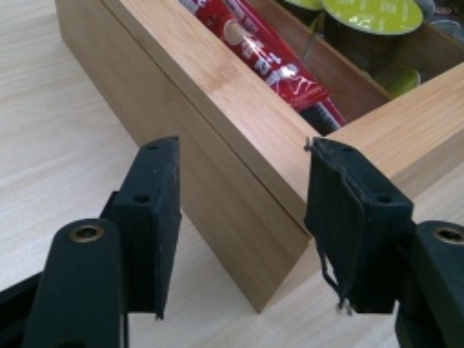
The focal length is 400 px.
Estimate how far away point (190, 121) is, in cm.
16.2
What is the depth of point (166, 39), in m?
0.159
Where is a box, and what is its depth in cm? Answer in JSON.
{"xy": [179, 88], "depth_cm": 15.8}
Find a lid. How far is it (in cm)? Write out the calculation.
Pixel: (364, 4)
Edges: (324, 8), (419, 8)
Size in pixels = 419 - 324 = 95 px
Real size ≈ 5.3 cm
Distance = focal length × real size / size in pixels = 400 × 5.3 / 95 = 22.3 cm
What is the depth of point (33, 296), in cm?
6.8
